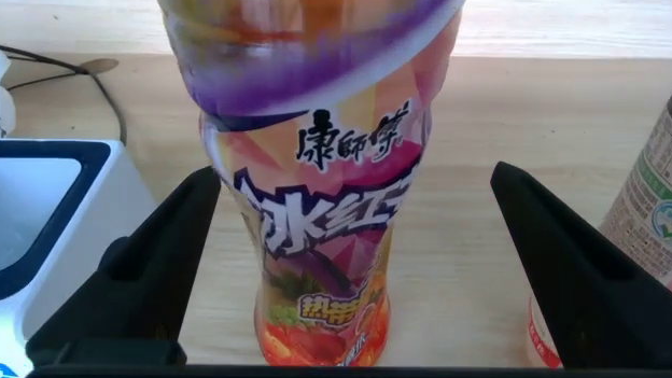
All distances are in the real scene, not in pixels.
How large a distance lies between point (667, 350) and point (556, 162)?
275 mm

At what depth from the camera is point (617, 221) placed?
123 mm

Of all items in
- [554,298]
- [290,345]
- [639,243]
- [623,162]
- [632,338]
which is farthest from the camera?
[623,162]

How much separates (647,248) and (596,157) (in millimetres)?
236

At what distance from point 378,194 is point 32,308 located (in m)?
0.152

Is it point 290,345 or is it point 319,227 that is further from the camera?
point 290,345

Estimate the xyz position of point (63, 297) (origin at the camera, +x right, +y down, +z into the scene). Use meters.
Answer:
(-0.121, 0.048, 0.153)

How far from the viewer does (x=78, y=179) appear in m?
0.179

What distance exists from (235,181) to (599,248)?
8.5cm

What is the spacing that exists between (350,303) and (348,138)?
6.7 cm

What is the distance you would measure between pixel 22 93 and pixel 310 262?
47.5 centimetres

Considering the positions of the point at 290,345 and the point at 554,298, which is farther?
the point at 290,345

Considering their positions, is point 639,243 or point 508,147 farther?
point 508,147

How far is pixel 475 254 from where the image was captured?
0.759 ft

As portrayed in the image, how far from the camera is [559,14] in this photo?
1.351 feet

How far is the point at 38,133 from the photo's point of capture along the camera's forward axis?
0.336 m

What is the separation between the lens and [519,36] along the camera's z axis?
43.0cm

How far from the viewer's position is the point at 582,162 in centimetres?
30.1

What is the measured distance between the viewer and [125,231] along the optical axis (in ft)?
0.646

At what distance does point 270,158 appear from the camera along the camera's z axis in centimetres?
6.6

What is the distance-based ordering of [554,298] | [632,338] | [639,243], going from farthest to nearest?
[639,243] → [554,298] → [632,338]

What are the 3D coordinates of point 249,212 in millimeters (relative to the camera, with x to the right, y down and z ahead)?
(-21, 6, 84)

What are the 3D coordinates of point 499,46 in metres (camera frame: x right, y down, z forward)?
(0.201, -0.176, 0.439)
